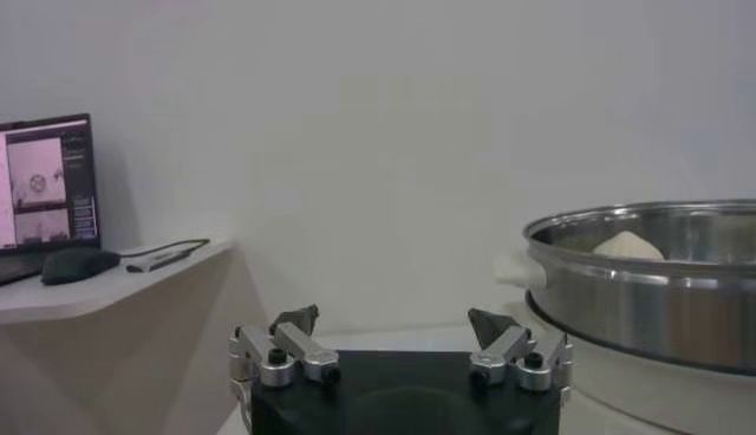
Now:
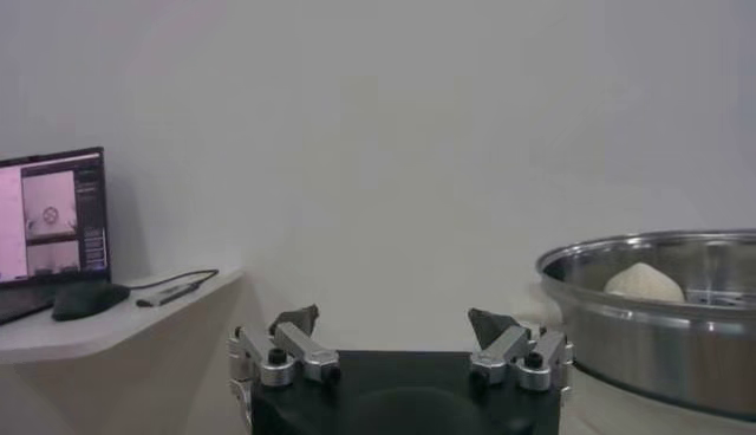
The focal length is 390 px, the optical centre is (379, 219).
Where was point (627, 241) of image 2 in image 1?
[614, 212]
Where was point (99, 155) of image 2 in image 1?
[86, 122]
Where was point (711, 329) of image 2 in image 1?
[688, 284]
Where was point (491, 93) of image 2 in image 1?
[486, 64]
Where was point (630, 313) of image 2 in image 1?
[612, 273]
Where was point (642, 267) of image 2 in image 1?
[627, 235]
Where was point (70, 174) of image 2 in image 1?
[56, 141]
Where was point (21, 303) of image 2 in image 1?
[10, 269]
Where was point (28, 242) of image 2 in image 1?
[16, 210]
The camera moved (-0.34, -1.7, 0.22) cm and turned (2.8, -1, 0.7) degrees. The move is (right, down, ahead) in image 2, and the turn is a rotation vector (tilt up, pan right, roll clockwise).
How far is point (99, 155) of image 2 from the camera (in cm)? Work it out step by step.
In image 1: (86, 122)
Lens distortion: small
Without the rotation = (86, 122) rotated by (-2.8, 1, -0.7) degrees = (98, 147)
Disparity in y = 147 − 155 = -8 px, too small to triangulate
Depth ≈ 70.1 cm
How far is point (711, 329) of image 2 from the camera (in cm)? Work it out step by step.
In image 1: (688, 284)
Lens distortion: small
Without the rotation = (688, 284) rotated by (-2.8, 1, -0.7) degrees = (703, 301)
Disparity in y = 301 − 329 = -28 px
Pixels from centre = 301 − 219 = 82 px
Depth = (focal length × move down − pixels from centre × move ahead) ÷ disparity = (390 × (-1.7) − 82 × 0.22) ÷ (-28) = (-663 − 18.04) ÷ (-28) = -681.04 ÷ (-28) = 24.3 cm
